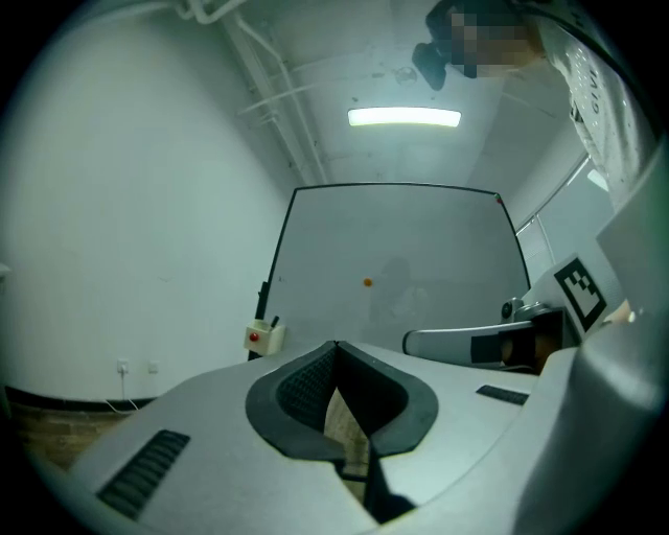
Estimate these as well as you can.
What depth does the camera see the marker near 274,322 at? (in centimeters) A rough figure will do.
approx. 55 cm
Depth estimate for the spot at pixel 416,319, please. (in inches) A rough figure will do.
approx. 22 in
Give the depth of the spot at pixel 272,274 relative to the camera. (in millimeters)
approx. 755 mm
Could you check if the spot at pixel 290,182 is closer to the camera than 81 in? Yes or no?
no
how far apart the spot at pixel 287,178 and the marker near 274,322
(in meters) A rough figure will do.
approx. 3.01 m
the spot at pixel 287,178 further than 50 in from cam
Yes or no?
yes
